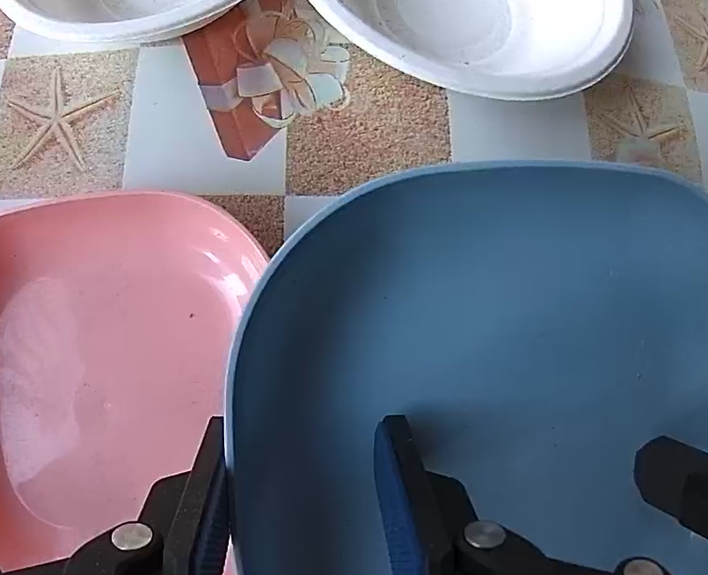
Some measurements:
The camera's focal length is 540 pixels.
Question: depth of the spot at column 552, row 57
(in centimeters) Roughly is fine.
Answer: about 18 centimeters

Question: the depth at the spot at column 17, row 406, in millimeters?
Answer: about 169 millimeters

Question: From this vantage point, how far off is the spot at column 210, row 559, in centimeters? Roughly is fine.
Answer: about 8 centimeters

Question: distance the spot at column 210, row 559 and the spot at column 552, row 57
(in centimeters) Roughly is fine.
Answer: about 20 centimeters

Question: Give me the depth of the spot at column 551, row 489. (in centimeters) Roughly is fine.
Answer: about 13 centimeters

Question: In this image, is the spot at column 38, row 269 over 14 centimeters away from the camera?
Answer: yep

